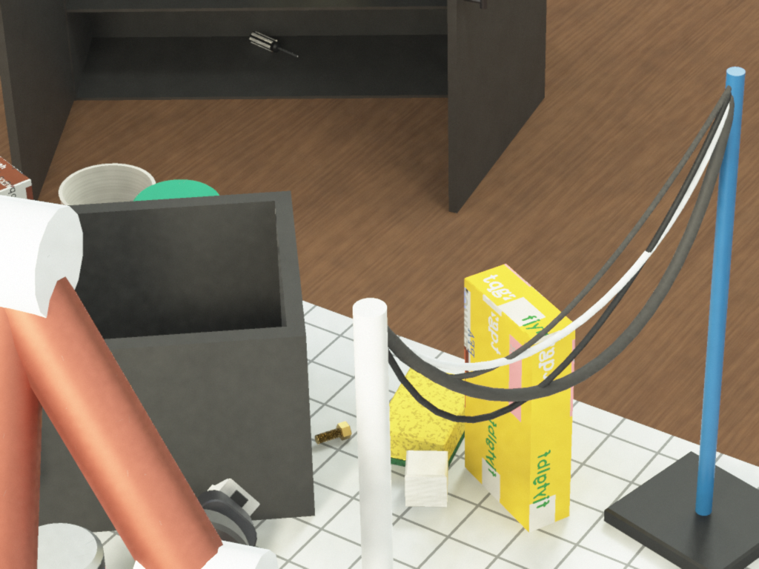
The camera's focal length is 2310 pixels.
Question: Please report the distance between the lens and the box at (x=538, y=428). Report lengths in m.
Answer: 1.70 meters

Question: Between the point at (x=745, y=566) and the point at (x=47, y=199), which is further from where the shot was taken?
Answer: the point at (x=47, y=199)

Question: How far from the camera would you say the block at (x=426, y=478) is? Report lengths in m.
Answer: 1.76 meters

